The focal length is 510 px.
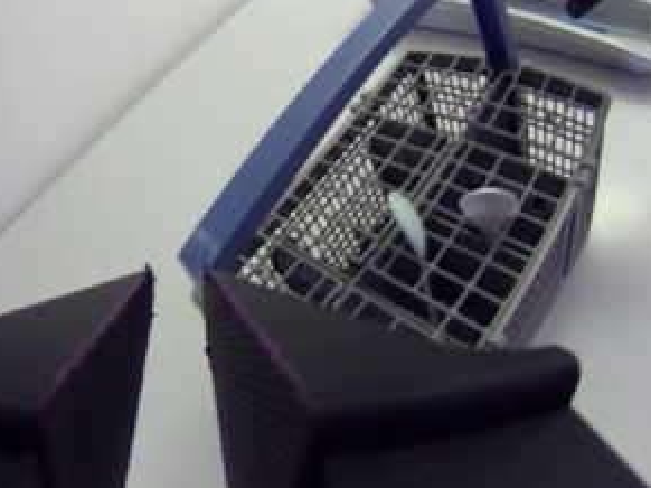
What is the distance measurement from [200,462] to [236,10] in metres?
0.653

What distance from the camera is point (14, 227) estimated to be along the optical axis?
0.572 m

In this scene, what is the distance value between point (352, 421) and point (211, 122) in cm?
54.8

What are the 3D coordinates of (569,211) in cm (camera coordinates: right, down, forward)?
(12.4, -1.0, 23.6)

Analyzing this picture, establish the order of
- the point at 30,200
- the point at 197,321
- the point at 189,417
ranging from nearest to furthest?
the point at 189,417 < the point at 197,321 < the point at 30,200

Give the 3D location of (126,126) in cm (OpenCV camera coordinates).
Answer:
(-26.0, -15.3, 61.5)

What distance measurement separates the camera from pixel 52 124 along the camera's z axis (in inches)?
22.79

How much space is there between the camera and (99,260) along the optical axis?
0.485 metres

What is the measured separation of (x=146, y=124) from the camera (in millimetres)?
600

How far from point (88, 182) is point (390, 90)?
1.408 feet

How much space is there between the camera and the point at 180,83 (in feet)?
2.070

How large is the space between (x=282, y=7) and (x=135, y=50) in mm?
219

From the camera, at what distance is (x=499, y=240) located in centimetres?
24.1

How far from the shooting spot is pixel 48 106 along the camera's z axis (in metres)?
0.564

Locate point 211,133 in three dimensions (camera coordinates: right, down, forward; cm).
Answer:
(-12.6, -12.3, 54.5)

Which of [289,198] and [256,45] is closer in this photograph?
[289,198]

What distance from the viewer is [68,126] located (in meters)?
0.598

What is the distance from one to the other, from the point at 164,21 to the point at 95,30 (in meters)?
0.109

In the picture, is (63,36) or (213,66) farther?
(213,66)

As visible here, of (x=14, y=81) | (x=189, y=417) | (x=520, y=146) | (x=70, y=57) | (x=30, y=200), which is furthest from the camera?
(x=30, y=200)

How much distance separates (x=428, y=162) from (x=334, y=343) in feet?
0.742

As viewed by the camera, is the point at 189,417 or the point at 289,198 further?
the point at 189,417

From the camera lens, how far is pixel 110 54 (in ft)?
1.968
